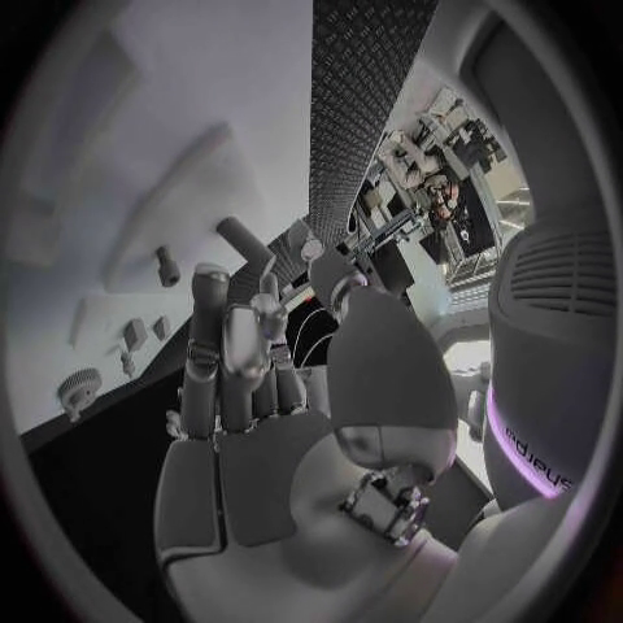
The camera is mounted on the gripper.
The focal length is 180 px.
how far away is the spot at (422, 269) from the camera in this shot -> About 2.99 meters.
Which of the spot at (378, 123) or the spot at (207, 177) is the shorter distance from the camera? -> The spot at (207, 177).
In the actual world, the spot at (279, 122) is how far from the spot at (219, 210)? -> About 0.06 meters.
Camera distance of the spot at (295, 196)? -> About 0.17 meters.
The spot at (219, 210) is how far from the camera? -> About 0.10 meters.
